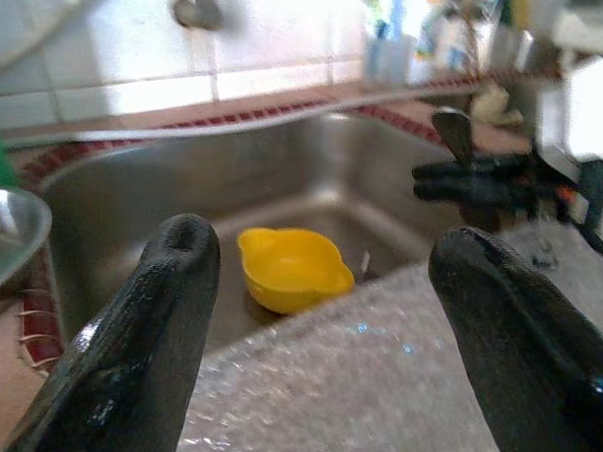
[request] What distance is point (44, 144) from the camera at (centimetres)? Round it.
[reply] 38 centimetres
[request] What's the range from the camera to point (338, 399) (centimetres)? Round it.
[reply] 16 centimetres
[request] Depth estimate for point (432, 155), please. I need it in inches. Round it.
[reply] 18 inches
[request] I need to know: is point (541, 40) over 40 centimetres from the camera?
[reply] yes
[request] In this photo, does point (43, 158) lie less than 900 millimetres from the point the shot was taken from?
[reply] yes
